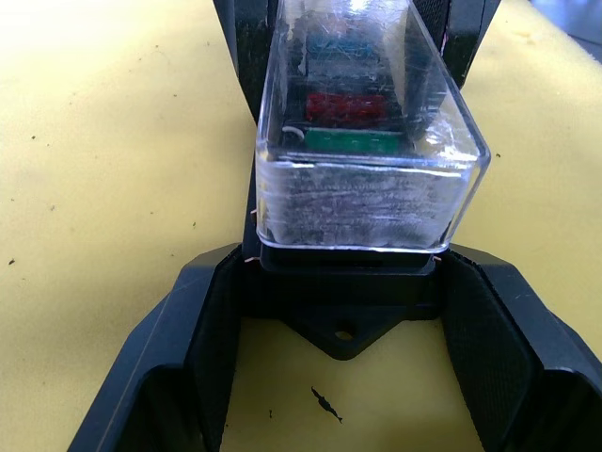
### how far away is pixel x=76, y=182 from the camera in this shot
Reply in plain English.
Close to 12.5 cm.

### How far back from the lens is pixel x=208, y=231? Reply in plain English.
Somewhere near 11.1 cm.

### What depth would a depth sensor at the camera report for pixel x=551, y=227? Reply in plain English.
That's 11.5 cm.

### Not the pixel distance, the real one: how far is pixel x=427, y=335 from pixel x=551, y=227? Reply in plain English.
They're about 6.0 cm apart.

### depth from camera for pixel x=427, y=335
Reply in plain English.
Its depth is about 9.0 cm.

### Tell me the distance between the camera and pixel x=282, y=175. Reply in plain English.
Maybe 6.3 cm.

